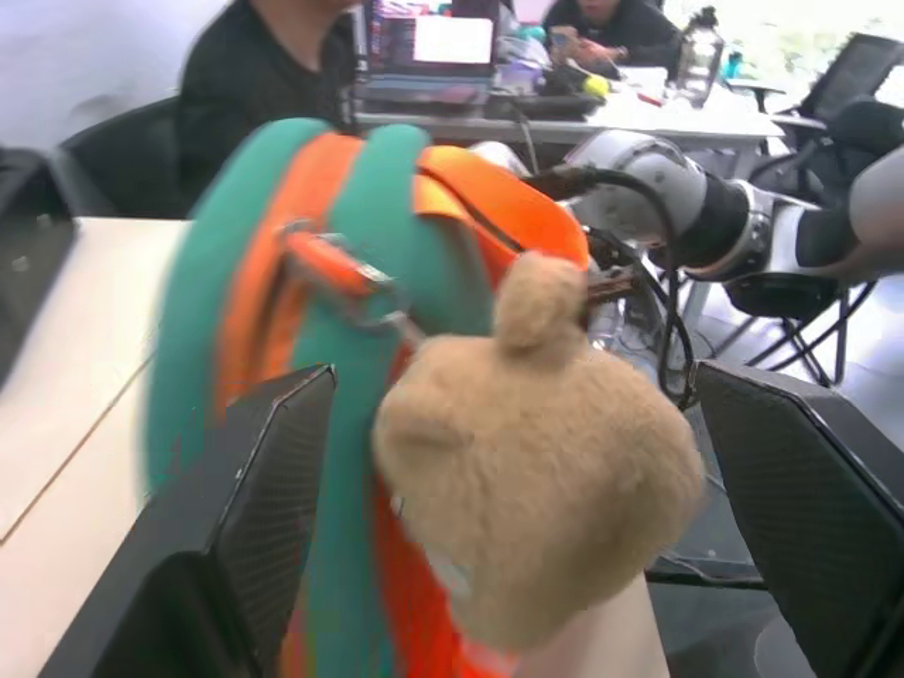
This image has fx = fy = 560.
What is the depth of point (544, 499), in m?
0.12
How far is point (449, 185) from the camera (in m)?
0.19
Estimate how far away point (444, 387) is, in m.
0.13
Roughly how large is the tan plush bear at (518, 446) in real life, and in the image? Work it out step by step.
Actual span ≈ 7.2 cm
Endpoints: (443, 336), (618, 591)
Span in the image = √((618 - 443)² + (591 - 336)²) = 309 px
